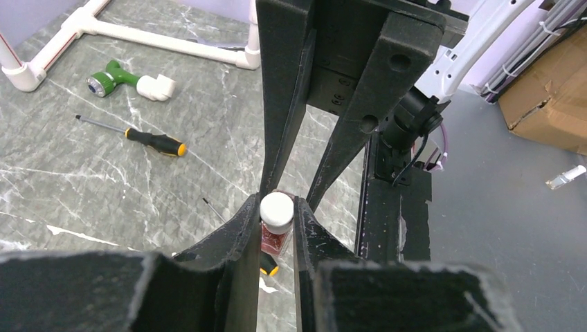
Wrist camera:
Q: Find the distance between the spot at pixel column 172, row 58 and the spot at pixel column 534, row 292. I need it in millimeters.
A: ~795 millimeters
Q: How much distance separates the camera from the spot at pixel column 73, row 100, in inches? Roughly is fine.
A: ~21 inches
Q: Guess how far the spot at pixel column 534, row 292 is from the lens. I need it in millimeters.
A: ~481 millimeters
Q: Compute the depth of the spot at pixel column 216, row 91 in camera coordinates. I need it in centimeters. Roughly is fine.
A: ~60 centimeters
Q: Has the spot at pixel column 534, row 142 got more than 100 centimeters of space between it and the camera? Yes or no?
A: No
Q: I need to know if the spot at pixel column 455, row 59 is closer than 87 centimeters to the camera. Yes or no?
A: Yes
